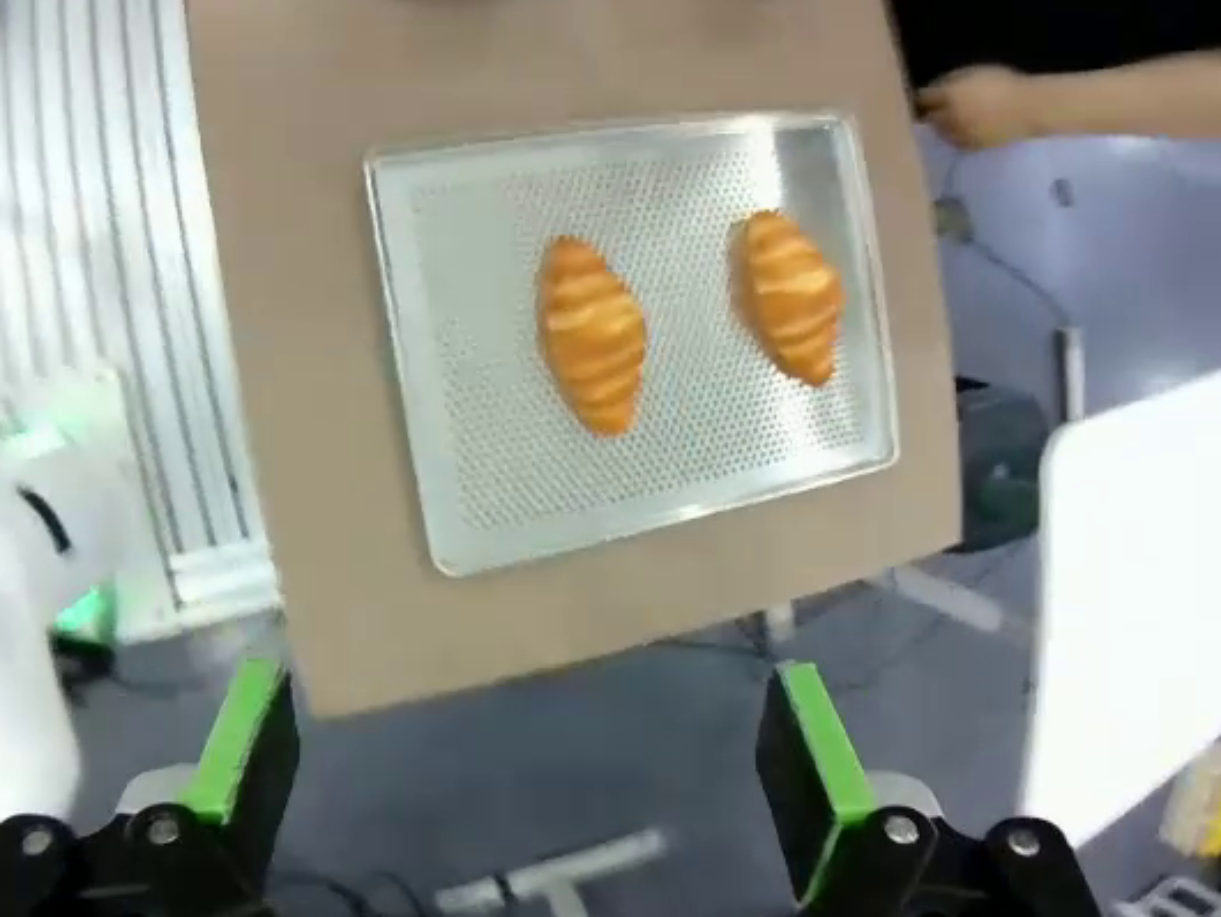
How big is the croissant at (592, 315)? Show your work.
Physical span ≈ 12.9 cm
Endpoints: (592, 249), (592, 432)
Span in pixels = 432 − 249 = 183 px
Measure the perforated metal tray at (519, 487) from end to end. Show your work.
Physical span ≈ 30.6 cm
Endpoints: (608, 126), (670, 522)
Span in pixels = √((670 − 608)² + (522 − 126)²) = 401 px
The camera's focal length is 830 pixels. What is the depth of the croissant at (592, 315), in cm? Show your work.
Distance = focal length × physical span ÷ span in pixels = 830 × 12.9 ÷ 183 = 58.5 cm
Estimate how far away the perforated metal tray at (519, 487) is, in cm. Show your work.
Distance = focal length × physical span ÷ span in pixels = 830 × 30.6 ÷ 401 = 63.3 cm
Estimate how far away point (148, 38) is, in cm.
63.1
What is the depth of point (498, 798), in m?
1.599
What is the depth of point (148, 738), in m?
1.378
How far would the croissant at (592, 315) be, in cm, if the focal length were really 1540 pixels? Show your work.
Distance = focal length × physical span ÷ span in pixels = 1540 × 12.9 ÷ 183 = 108.6 cm
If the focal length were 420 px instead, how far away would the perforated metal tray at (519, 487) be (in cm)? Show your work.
Distance = focal length × physical span ÷ span in pixels = 420 × 30.6 ÷ 401 = 32.0 cm
